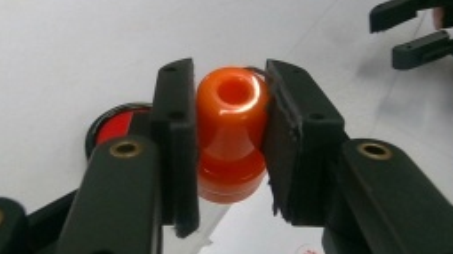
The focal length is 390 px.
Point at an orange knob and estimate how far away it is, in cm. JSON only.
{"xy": [231, 89], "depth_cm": 10.2}
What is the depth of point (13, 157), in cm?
22.6
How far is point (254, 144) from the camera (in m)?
0.10
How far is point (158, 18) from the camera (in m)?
0.35
